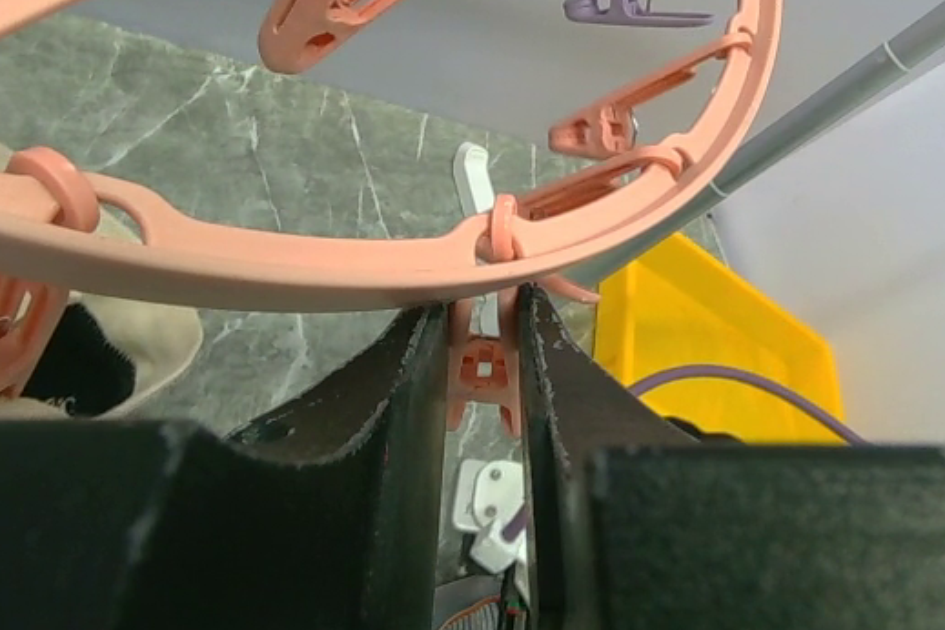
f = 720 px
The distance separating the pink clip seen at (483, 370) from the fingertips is 17 mm.
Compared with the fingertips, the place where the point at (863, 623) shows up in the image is lower.
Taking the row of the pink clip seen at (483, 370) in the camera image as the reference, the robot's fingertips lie above it.
